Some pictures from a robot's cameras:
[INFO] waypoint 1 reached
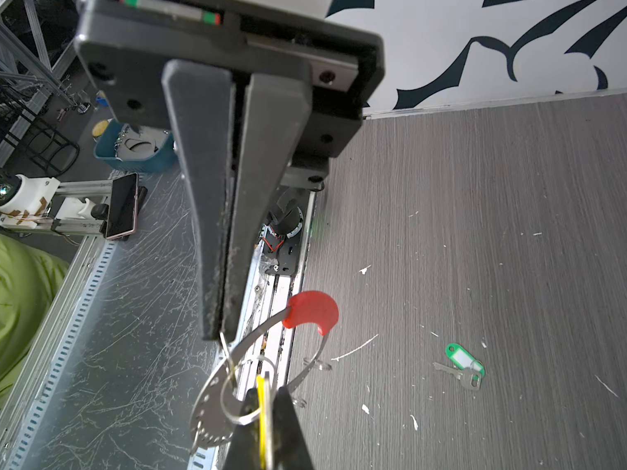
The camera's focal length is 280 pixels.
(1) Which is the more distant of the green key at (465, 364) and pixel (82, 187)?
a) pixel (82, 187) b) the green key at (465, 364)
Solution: a
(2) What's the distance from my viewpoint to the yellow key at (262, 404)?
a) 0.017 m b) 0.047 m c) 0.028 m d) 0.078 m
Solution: d
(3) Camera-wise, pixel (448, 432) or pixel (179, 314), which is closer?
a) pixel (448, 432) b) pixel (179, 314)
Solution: a
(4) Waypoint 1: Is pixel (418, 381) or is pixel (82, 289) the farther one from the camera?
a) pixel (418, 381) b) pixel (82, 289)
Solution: b
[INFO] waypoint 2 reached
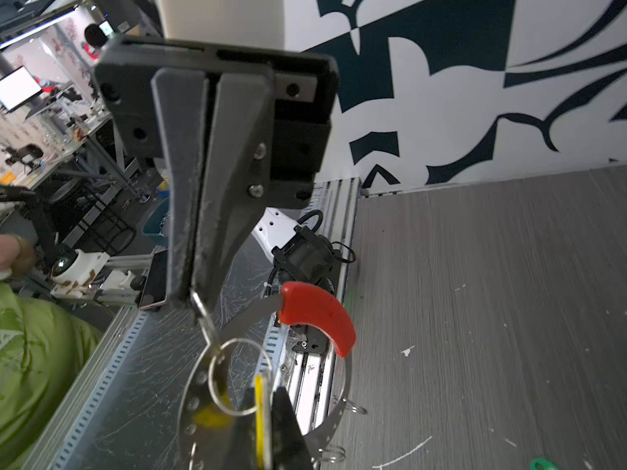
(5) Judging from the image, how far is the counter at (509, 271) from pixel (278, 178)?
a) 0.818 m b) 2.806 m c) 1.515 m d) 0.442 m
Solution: d
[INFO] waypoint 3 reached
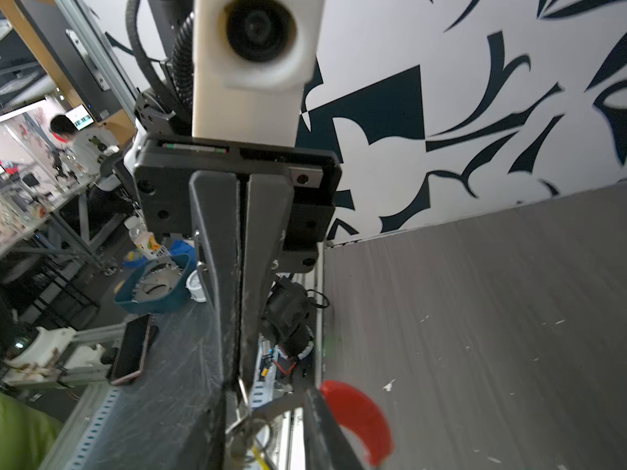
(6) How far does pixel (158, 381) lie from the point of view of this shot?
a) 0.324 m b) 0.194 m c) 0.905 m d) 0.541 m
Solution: d
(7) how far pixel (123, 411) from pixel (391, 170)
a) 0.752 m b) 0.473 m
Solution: a
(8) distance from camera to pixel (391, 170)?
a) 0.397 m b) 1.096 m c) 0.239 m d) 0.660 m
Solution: d
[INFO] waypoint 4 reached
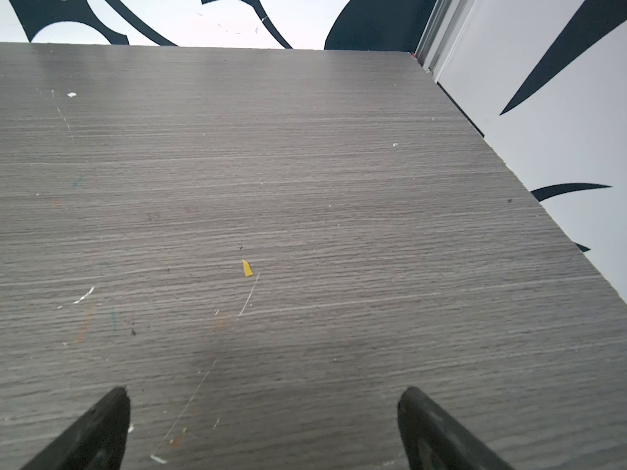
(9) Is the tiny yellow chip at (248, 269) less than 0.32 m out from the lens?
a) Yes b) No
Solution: a
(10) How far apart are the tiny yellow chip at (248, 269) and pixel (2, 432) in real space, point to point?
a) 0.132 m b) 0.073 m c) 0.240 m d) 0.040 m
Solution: a
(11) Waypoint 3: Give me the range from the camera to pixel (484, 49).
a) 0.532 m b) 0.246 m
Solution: a
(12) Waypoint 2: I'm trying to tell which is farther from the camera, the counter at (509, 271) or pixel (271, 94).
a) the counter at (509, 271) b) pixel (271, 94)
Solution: a
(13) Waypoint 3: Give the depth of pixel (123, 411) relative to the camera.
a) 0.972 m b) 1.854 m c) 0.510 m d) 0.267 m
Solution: c
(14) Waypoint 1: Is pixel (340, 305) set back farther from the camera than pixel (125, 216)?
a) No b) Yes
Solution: a
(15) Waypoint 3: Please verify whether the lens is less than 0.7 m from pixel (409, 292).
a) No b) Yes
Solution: b
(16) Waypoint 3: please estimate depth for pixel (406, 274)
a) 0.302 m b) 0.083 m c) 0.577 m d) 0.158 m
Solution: c
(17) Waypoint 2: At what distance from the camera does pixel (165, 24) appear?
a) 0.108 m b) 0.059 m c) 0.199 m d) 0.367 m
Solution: a
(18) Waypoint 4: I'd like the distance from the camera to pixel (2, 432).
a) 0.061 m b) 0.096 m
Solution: b
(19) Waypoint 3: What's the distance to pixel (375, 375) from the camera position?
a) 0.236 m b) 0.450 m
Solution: b
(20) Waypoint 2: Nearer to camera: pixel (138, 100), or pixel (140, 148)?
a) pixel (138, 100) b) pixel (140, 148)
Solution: a
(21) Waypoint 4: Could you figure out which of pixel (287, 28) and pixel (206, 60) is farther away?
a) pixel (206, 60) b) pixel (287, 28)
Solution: b
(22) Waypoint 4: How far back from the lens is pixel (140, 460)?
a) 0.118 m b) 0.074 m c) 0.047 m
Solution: b
